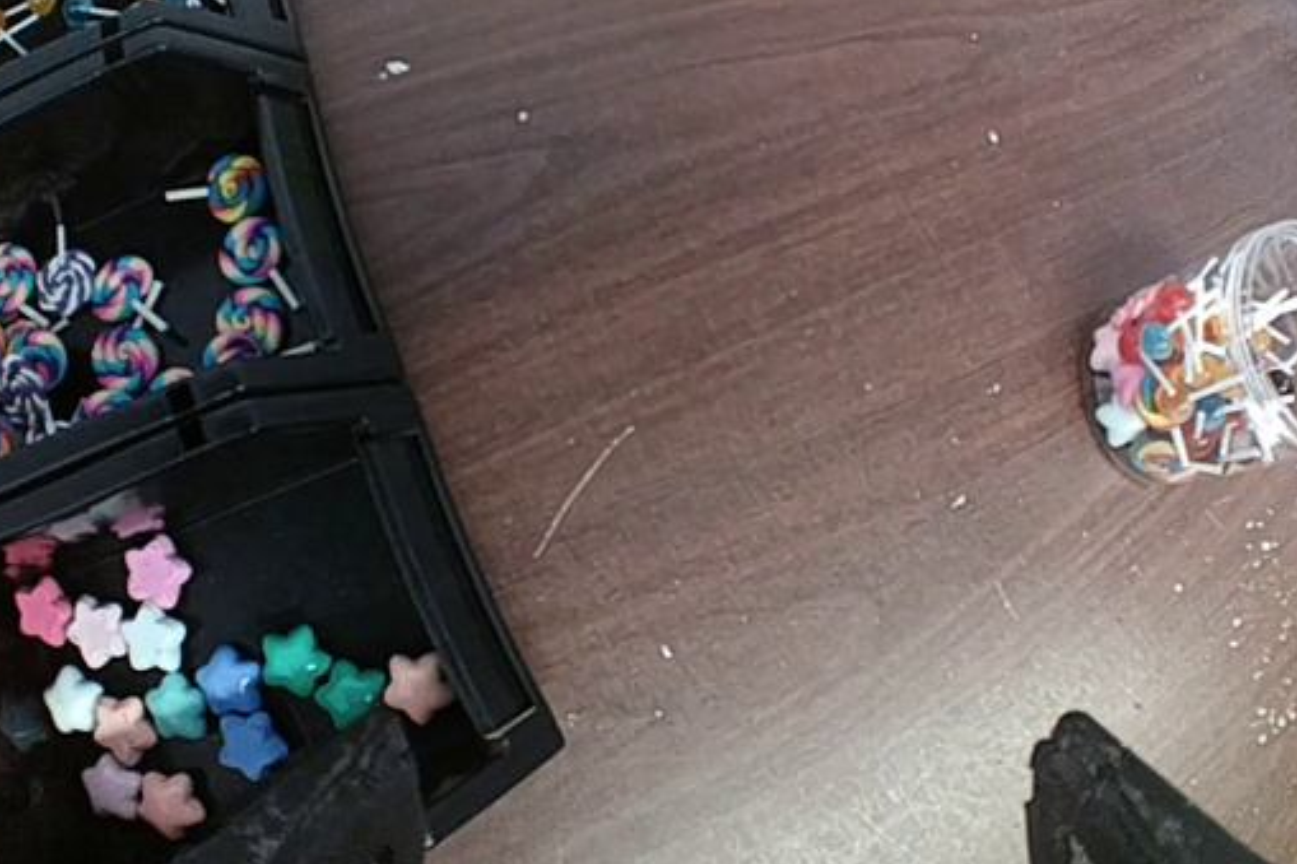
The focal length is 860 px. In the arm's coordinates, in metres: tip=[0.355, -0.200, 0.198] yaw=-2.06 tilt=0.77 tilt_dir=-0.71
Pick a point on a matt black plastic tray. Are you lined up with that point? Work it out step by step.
Matt black plastic tray: pixel (352, 286)
Where the gripper would land if it went straight down: (606, 661)
Gap right in the image ≈ -0.087 m
Gap up in the image ≈ 0.111 m
Image right, in the arm's axes = (cos(yaw), sin(yaw)) = (cos(-2.06), sin(-2.06)) = (-0.470, -0.883)
Image up, in the arm's axes = (-sin(yaw), cos(yaw)) = (0.883, -0.470)
Move = gap right × image right + gap up × image up = -0.087 × (-0.470, -0.883) + 0.111 × (0.883, -0.470) = (0.139, 0.025) m
New position = tip + move = (0.355, -0.200) + (0.139, 0.025) = (0.494, -0.175) m
Distance to move = √(0.139² + 0.025²) = 0.141 m
Lined up (within 0.02 m)? 0.141 ≥ 0.02, so no
